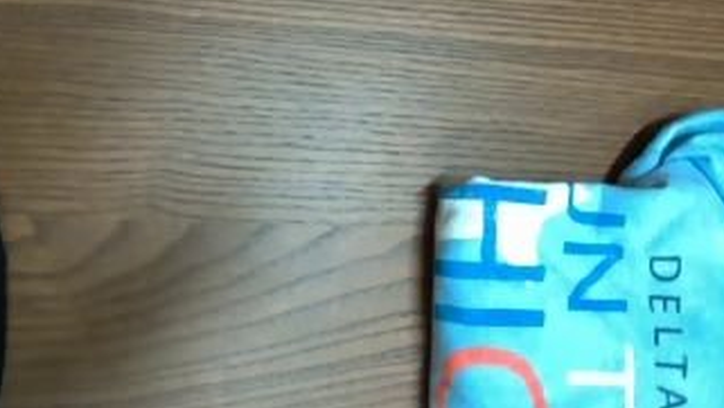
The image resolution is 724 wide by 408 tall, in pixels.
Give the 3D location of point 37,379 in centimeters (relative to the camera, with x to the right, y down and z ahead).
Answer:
(-14.0, 7.6, 31.1)

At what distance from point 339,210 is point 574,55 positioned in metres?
0.143

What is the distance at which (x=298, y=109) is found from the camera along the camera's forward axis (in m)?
0.335

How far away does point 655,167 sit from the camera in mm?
371

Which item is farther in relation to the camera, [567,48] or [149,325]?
[567,48]

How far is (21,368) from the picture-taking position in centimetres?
30.9

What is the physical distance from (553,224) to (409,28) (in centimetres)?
11.3

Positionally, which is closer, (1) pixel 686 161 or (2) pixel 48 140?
(2) pixel 48 140

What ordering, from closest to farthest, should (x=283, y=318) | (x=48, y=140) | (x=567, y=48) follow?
(x=48, y=140), (x=283, y=318), (x=567, y=48)

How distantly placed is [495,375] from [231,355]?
11.9 centimetres

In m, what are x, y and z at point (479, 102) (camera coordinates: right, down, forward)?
(0.057, -0.049, 0.358)

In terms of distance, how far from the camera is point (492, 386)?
0.322 m

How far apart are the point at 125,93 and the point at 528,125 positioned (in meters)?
0.192

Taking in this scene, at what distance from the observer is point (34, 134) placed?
0.307 meters

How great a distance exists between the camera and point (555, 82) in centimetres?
36.8

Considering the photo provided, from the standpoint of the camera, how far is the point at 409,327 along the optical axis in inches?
13.94

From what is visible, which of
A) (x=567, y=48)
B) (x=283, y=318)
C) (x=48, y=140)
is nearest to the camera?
(x=48, y=140)

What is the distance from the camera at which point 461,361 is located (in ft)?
1.072

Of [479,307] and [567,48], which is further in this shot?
[567,48]

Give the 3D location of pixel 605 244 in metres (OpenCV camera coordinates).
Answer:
(0.112, 0.019, 0.339)

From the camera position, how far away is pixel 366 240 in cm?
34.6

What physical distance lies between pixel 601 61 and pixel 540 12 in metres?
0.041
